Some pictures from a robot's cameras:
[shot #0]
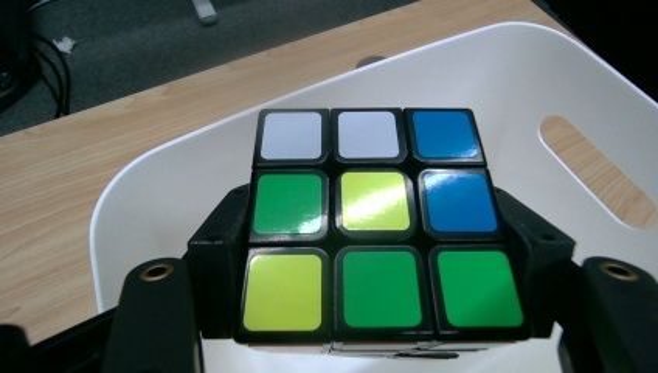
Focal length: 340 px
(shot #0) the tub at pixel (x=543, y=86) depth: 0.21 m
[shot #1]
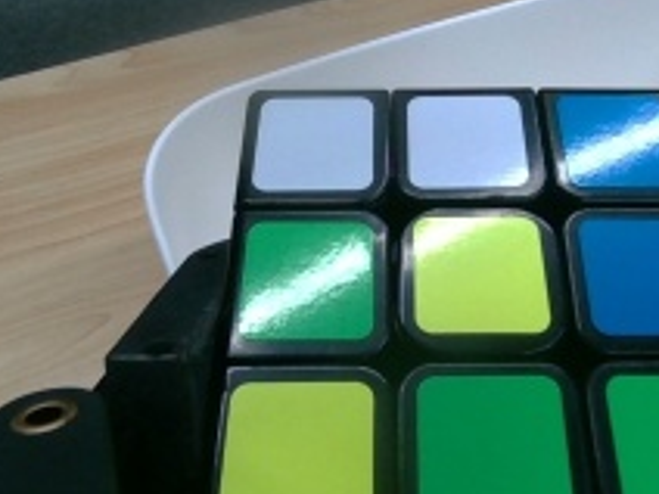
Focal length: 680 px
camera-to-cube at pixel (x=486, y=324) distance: 0.08 m
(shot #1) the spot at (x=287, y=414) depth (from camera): 0.07 m
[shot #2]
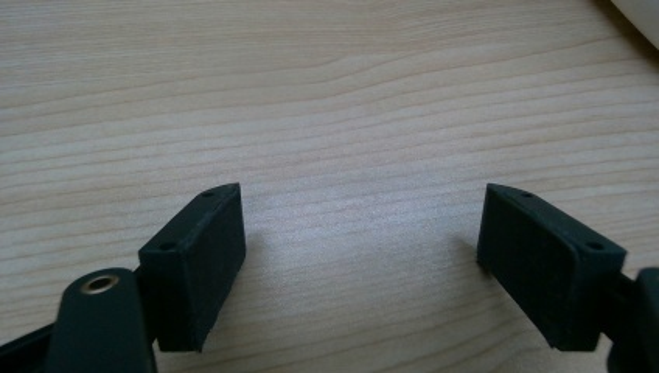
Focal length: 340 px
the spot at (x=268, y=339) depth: 0.09 m
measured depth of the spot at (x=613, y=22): 0.16 m
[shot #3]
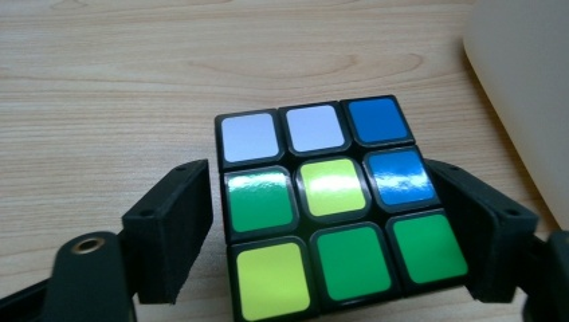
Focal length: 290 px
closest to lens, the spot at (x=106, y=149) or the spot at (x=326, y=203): The spot at (x=326, y=203)
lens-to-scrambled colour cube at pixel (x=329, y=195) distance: 0.06 m
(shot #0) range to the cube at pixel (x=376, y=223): 0.08 m
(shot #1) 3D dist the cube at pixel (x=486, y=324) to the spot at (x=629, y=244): 0.02 m
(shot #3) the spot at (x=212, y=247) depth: 0.12 m
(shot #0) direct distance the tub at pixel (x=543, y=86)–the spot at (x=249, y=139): 0.18 m
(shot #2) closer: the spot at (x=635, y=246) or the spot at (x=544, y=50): The spot at (x=635, y=246)
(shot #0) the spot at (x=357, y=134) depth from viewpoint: 0.09 m
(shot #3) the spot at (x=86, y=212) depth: 0.13 m
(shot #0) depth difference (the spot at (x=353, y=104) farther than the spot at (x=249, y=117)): 0.03 m
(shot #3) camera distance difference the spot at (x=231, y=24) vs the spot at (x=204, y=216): 0.10 m
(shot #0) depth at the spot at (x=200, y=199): 0.18 m
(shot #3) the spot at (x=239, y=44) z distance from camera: 0.18 m
